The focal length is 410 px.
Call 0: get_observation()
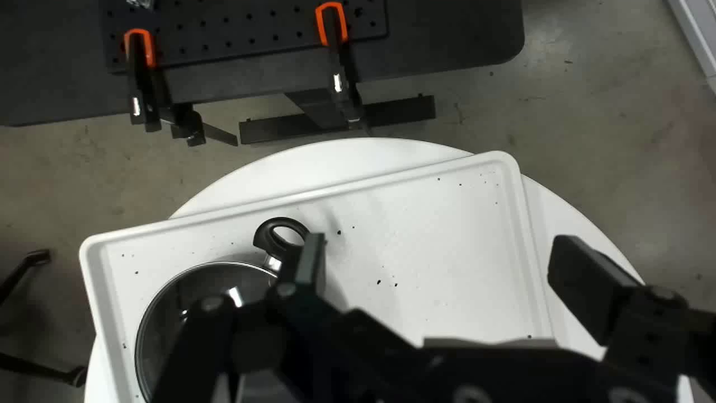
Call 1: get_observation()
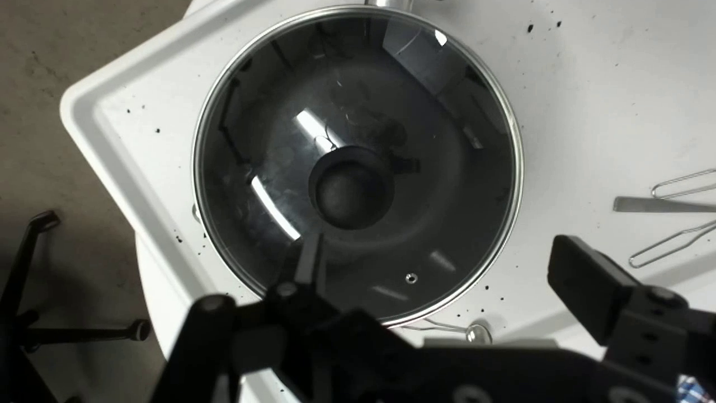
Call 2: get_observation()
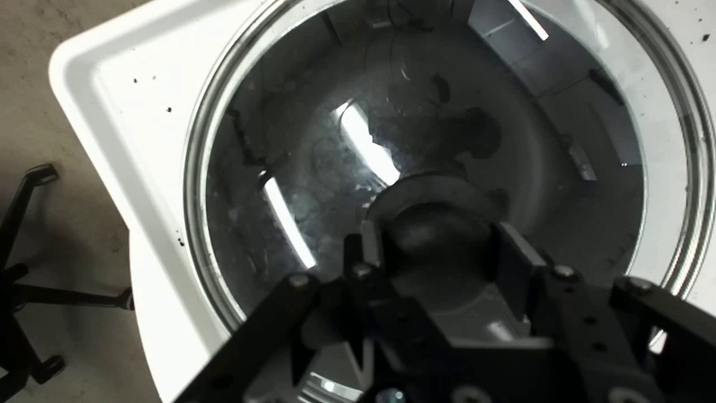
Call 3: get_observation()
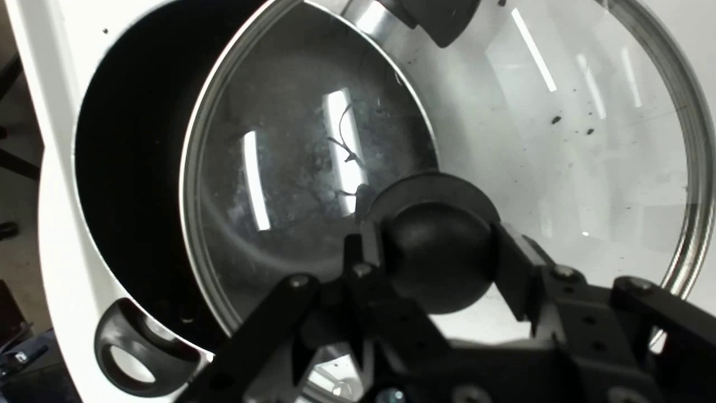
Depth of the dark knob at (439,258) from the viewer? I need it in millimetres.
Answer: Around 155 mm.
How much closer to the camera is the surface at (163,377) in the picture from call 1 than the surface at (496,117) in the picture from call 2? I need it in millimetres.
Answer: 233 mm.
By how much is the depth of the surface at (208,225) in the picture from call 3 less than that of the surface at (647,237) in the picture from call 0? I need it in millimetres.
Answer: 1081 mm.
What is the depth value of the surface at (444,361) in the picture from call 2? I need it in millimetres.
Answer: Around 82 mm.
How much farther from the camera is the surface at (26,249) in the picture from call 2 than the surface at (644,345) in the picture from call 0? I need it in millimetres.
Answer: 1237 mm.
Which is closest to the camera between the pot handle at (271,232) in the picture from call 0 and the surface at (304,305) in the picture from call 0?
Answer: The surface at (304,305) in the picture from call 0.
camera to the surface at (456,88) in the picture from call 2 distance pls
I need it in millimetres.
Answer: Around 313 mm.
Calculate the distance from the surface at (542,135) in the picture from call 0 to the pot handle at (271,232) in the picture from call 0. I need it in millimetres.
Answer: Around 1095 mm.
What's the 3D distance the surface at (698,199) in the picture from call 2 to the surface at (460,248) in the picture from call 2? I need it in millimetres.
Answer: Around 125 mm.
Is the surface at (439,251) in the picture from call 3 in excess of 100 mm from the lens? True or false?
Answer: True.
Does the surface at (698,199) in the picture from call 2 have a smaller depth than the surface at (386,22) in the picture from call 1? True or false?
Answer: True.
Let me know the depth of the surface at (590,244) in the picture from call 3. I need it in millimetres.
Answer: Around 326 mm.
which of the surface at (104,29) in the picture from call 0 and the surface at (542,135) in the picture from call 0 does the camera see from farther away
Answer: The surface at (542,135) in the picture from call 0.
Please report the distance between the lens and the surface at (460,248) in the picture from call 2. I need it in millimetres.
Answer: Around 162 mm.
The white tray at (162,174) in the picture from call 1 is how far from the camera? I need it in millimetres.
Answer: Around 436 mm.
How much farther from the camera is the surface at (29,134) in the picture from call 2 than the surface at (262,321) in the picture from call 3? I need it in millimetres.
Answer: 1100 mm.
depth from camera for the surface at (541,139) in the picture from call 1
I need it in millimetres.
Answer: Around 402 mm.
